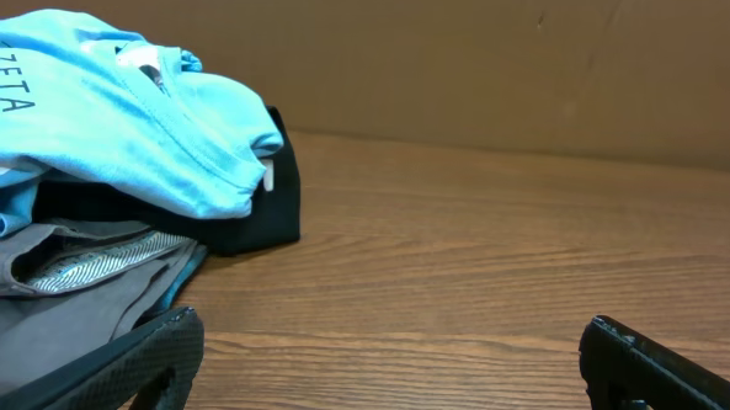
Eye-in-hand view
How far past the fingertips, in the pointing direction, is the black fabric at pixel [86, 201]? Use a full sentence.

The gripper's remaining advance to be level with the black fabric at pixel [86, 201] is 171 millimetres.

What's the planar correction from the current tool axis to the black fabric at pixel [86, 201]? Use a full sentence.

The sideways and vertical offset from the gripper's axis to the black fabric at pixel [86, 201] is 214 millimetres left and 55 millimetres down.

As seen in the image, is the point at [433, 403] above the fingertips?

No.

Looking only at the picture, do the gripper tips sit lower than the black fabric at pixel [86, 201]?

Yes.

